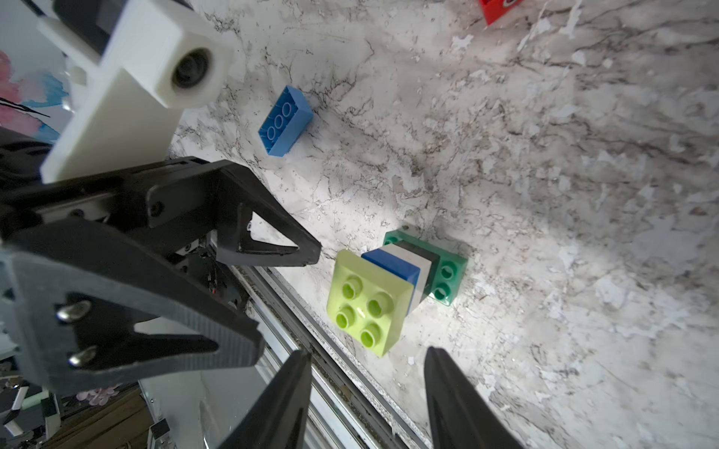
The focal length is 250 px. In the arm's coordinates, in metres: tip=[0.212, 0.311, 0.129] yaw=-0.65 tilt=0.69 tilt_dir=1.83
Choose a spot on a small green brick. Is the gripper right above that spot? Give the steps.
Small green brick: pixel (370, 295)
Going straight down, the gripper lands at: (399, 331)
Offset right in the picture ≈ -0.012 m
Offset up in the picture ≈ 0.017 m
Picture right, in the arm's axes = (cos(yaw), sin(yaw)) = (cos(-0.65), sin(-0.65)) = (0.796, -0.605)
Picture up, in the arm's axes = (-sin(yaw), cos(yaw)) = (0.605, 0.796)
Move = offset right × picture right + offset up × picture up = -0.012 × (0.796, -0.605) + 0.017 × (0.605, 0.796) = (0.001, 0.021) m
Target = tip + move = (0.212, 0.311) + (0.001, 0.021) = (0.213, 0.332) m
Length of the move = √(0.001² + 0.021²) = 0.021 m
Lined up (within 0.02 m)? 0.021 ≥ 0.02, so no
